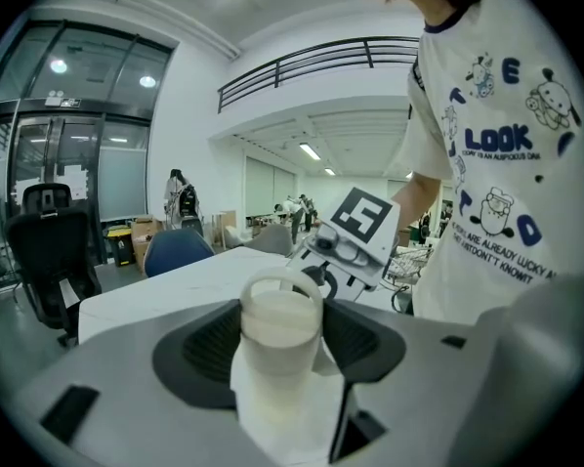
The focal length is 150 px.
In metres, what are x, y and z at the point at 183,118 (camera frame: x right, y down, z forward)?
(-2.052, -2.195, 1.916)

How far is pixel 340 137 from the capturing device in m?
2.958

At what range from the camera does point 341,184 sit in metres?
4.844

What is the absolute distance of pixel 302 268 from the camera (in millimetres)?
187

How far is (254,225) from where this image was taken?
162.55 inches

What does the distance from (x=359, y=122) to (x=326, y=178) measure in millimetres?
2751

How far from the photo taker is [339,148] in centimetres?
365.5

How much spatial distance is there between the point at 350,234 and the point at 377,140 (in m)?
3.931

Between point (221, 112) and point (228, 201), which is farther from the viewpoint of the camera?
point (228, 201)

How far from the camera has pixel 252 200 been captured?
4.120 metres

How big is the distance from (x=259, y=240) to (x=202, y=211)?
220.5 cm

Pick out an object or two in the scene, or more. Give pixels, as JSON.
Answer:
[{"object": "container", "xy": [280, 336]}]

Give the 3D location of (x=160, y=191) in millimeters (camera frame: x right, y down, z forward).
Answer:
(-2272, -728, 1942)

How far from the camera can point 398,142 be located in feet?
8.800

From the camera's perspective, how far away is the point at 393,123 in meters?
2.051

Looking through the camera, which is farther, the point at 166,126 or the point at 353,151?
the point at 353,151

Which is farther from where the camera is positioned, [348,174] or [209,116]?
[348,174]

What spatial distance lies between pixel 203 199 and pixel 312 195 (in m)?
3.712
